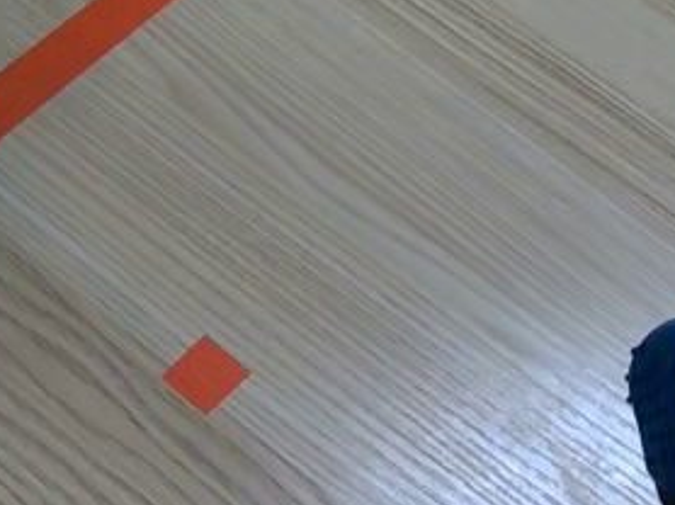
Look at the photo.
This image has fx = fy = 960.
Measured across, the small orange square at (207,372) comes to 0.02 metres.
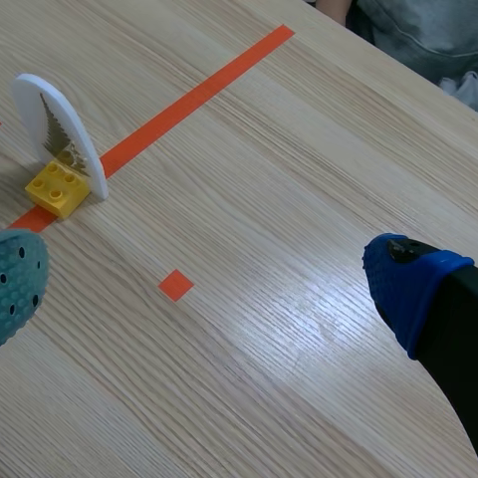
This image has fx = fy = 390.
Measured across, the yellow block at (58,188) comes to 0.04 metres.
